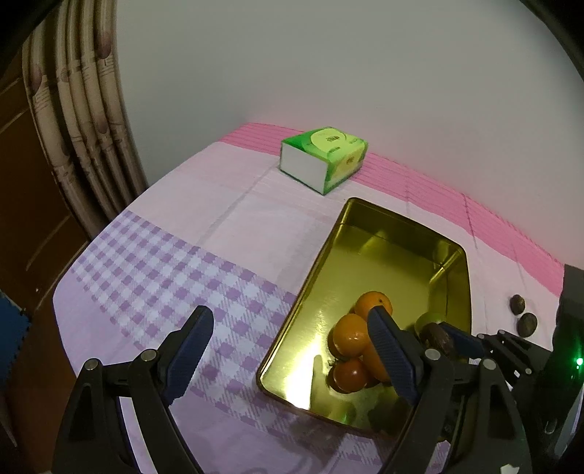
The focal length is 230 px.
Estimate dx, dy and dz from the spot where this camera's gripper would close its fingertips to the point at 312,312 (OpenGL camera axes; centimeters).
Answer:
(2.2, -2.9, -8.7)

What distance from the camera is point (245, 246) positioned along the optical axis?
263mm

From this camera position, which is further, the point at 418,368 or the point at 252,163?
the point at 252,163

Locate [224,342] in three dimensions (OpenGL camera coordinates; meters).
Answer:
(-0.061, -0.087, -0.190)

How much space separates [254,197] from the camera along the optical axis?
32.2cm

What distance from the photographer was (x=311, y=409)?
0.519ft

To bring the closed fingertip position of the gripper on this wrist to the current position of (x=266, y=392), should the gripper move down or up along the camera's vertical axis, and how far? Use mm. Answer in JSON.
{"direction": "down", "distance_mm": 62}

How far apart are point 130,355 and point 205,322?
0.509 feet

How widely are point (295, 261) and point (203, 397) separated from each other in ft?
0.574

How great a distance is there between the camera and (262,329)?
0.203 meters

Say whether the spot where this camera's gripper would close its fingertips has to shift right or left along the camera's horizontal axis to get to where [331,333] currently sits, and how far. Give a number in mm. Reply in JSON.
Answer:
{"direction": "right", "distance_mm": 40}

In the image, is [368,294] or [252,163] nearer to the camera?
[368,294]

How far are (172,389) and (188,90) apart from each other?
0.747 m

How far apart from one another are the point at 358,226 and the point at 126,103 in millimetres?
1053

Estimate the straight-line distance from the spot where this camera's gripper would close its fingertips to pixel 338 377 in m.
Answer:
0.087

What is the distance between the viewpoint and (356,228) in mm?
294

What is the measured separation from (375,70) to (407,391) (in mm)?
502

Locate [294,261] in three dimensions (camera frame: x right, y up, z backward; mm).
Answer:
(4, -15, -256)

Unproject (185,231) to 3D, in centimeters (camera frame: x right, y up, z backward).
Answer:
(-13.7, 2.2, -27.2)

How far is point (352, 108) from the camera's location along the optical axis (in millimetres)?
407

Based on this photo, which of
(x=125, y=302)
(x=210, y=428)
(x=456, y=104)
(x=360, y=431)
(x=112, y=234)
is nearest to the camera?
(x=360, y=431)

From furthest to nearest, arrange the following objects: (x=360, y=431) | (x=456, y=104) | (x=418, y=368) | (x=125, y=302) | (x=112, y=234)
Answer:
(x=456, y=104) > (x=112, y=234) > (x=125, y=302) > (x=360, y=431) > (x=418, y=368)

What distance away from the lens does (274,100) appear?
1.515 feet

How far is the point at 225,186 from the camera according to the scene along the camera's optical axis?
0.336 metres

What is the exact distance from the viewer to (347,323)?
0.184 meters

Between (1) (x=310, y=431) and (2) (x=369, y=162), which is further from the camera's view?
(2) (x=369, y=162)

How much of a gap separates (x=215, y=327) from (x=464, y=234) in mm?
419
